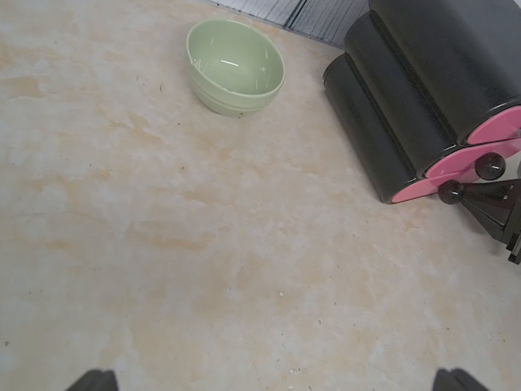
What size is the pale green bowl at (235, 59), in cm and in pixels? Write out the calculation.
Real size ≈ 10.9 cm
Edges: (232, 20), (241, 115)
Size in the image = sqrt((241 - 232)^2 + (115 - 20)^2) = 95 px
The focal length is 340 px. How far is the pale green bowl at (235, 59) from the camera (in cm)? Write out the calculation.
Depth = focal length * real size / size in the image = 340 * 10.9 / 95 = 39.0 cm
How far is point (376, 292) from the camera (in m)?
0.362
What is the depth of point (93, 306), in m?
0.269
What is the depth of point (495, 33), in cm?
33.8
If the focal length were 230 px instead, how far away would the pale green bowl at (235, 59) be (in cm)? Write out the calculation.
Depth = focal length * real size / size in the image = 230 * 10.9 / 95 = 26.4 cm
